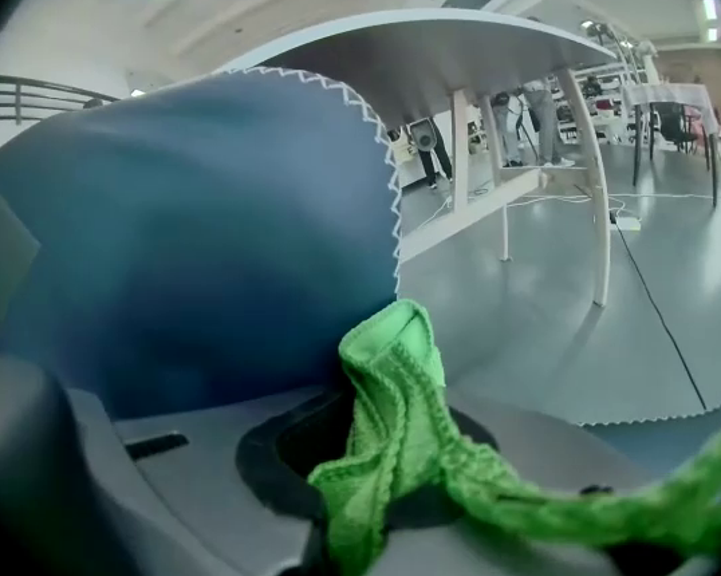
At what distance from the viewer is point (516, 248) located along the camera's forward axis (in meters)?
0.866

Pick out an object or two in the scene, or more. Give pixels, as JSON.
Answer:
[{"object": "cloth", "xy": [393, 449]}]

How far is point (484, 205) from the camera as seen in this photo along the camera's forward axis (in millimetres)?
455

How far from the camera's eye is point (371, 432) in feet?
0.229

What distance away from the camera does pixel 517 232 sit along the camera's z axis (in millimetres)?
952

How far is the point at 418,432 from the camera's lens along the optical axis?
6.5cm

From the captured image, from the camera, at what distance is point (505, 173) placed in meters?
0.590

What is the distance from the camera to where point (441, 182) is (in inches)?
104.95

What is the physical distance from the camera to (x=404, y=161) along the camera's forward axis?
9.200ft
